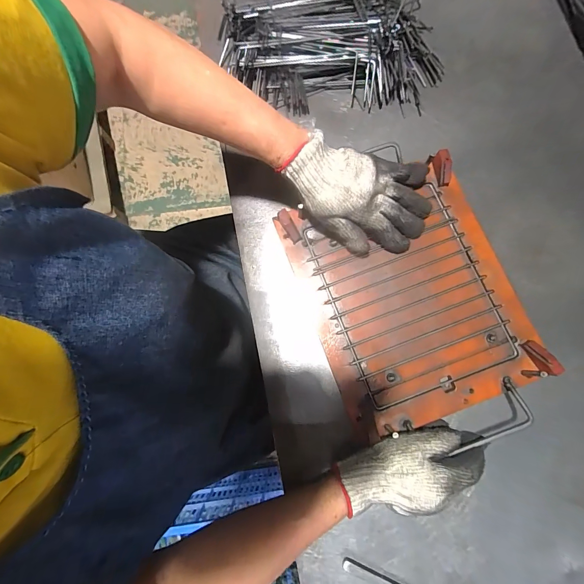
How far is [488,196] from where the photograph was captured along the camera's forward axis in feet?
1.40

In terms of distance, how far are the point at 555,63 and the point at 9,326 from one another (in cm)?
73.8

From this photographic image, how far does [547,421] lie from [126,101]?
1.836 ft

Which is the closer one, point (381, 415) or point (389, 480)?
point (389, 480)

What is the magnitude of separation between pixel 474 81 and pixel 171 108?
445 mm

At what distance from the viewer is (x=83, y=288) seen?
0.19 meters

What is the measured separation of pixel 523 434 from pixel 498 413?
0.03 m

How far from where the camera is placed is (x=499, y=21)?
0.50 m

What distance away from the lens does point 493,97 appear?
0.46 meters

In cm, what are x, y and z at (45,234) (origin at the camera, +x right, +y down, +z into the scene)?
(-13.8, -3.2, 17.3)

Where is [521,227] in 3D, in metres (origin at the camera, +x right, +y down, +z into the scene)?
(0.310, -0.087, 0.419)

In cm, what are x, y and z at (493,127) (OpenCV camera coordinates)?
(29.4, -24.0, 45.2)

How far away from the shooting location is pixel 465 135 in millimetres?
447

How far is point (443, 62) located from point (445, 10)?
4.79 inches

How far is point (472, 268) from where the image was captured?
15.47 inches

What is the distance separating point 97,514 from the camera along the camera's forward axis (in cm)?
18.5

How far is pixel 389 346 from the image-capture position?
381 millimetres

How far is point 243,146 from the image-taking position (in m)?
0.32

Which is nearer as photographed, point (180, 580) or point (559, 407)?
point (180, 580)

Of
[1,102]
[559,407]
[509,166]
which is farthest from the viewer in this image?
[509,166]

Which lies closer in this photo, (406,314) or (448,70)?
(406,314)

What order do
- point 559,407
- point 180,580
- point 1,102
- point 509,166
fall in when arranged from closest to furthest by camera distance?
point 1,102 → point 180,580 → point 559,407 → point 509,166

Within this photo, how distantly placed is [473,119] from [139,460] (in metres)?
0.57
